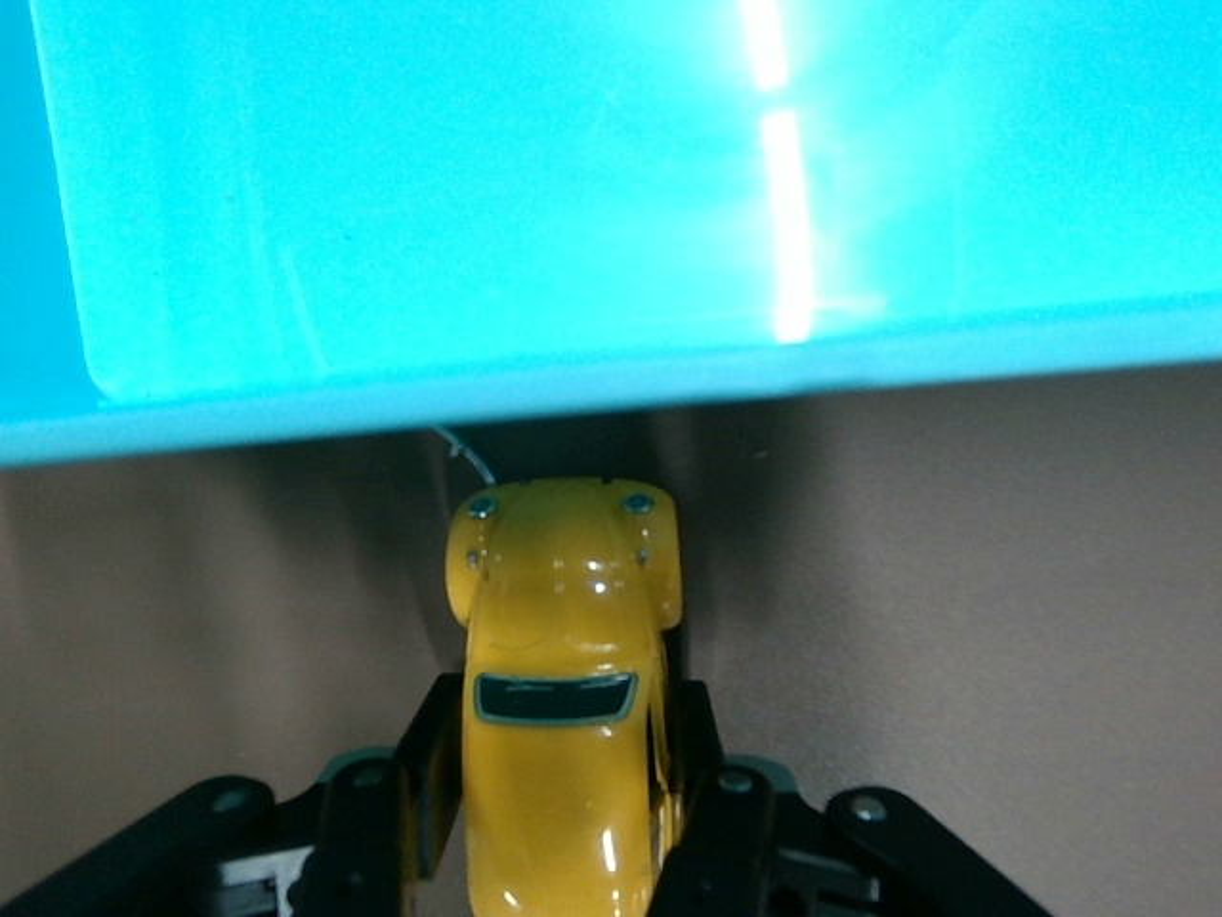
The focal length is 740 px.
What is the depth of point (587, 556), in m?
0.142
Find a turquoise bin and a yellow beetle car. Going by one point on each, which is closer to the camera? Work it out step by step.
Turquoise bin: pixel (294, 218), depth ≈ 16.8 cm
Yellow beetle car: pixel (562, 568), depth ≈ 14.1 cm
Depths: 14.1 < 16.8
Closer to the camera: yellow beetle car
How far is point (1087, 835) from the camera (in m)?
0.167
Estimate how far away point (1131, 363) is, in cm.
15.7
